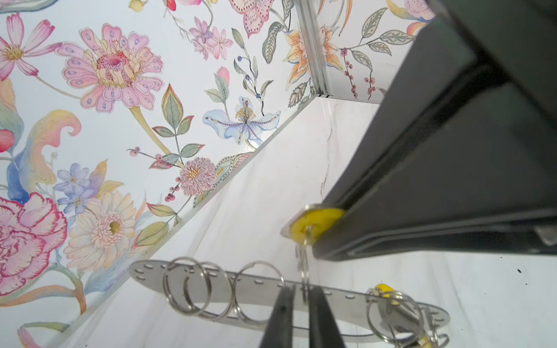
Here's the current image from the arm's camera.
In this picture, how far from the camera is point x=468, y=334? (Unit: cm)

28.9

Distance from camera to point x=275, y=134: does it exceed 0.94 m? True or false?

False

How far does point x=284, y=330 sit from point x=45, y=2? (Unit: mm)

536

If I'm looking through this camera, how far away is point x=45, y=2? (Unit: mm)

389

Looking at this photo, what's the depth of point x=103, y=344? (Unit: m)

0.444

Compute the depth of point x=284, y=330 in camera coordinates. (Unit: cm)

7.5

